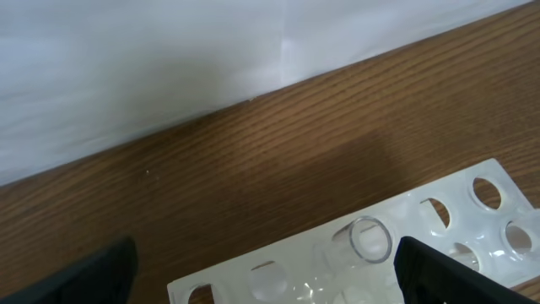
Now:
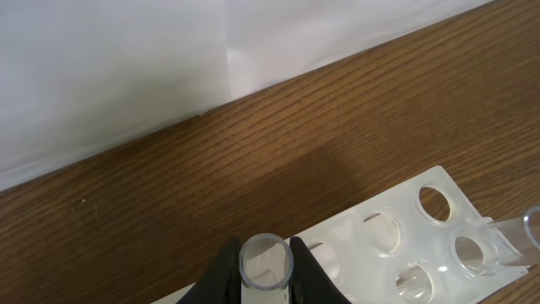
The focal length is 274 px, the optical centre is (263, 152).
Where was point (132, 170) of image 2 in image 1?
[188, 147]
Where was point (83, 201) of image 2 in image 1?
[146, 172]
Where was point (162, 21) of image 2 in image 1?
[231, 14]
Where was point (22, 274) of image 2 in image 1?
[100, 229]
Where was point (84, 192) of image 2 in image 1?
[148, 164]
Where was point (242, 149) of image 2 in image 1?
[288, 134]
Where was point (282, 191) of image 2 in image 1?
[324, 175]
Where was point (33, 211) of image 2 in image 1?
[106, 177]
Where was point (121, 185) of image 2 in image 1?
[180, 160]
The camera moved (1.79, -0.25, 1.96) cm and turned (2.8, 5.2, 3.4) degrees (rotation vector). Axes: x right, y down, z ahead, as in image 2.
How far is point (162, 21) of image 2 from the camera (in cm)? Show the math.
Match in image 1: (231, 14)
Lens distortion: small
Without the rotation = (231, 14) rotated by (-2.8, -5.2, -3.4) degrees = (199, 31)
Shift in x = 199 - 162 = 37 px
Pixels from centre = 199 - 263 = -64 px
Depth = (focal length * move right - pixels from centre * move ahead) / shift = (274 * 1.79 - (-64) * 1.96) / 37 = (490.46 - (-125.44)) / 37 = 615.9 / 37 = 16.6 cm
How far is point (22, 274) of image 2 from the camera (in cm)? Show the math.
Match in image 1: (100, 229)
Lens distortion: small
Without the rotation = (100, 229) rotated by (-2.8, -5.2, -3.4) degrees = (67, 260)
Shift in x = 67 - 22 = 45 px
Pixels from centre = 67 - 263 = -196 px
Depth = (focal length * move right - pixels from centre * move ahead) / shift = (274 * 1.79 - (-196) * 1.96) / 45 = (490.46 - (-384.16)) / 45 = 874.62 / 45 = 19.4 cm
